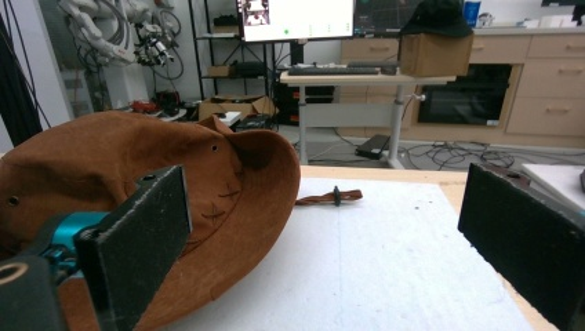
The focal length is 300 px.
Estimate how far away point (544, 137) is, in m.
2.372
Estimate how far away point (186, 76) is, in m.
3.359
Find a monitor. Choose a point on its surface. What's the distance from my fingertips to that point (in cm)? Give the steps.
Where the fingertips would meet: pixel (316, 182), depth ≈ 11.2 cm
Monitor: pixel (297, 17), depth ≈ 161.5 cm
Ahead = object depth - fingertip depth = 161.5 - 11.2 = 150.3 cm
Right of the fingertips ≈ 1.7 cm
Down from the fingertips ≈ -80.6 cm
Distance = √(ahead² + right² + down²) = √(150.3² + 1.7² + (-80.6)²) = 170.6 cm
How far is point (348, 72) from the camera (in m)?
1.478
